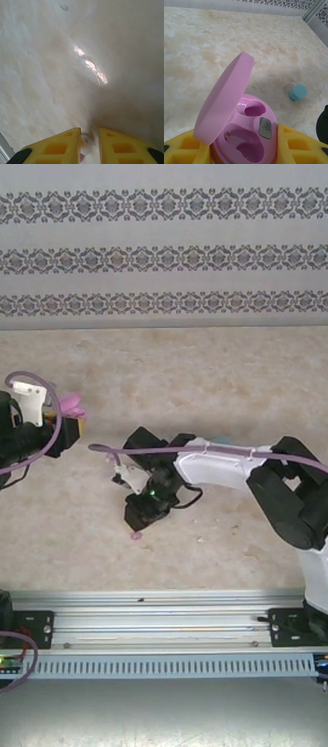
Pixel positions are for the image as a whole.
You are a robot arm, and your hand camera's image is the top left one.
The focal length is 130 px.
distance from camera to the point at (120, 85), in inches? ~3.0 inches
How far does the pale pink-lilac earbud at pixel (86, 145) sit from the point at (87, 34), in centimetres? ~7.7 centimetres
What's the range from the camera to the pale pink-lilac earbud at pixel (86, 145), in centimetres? ~9.9 centimetres
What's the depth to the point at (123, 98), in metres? ~0.076 metres
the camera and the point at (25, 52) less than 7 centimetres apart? nope
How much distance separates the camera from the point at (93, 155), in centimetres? ~10.2 centimetres
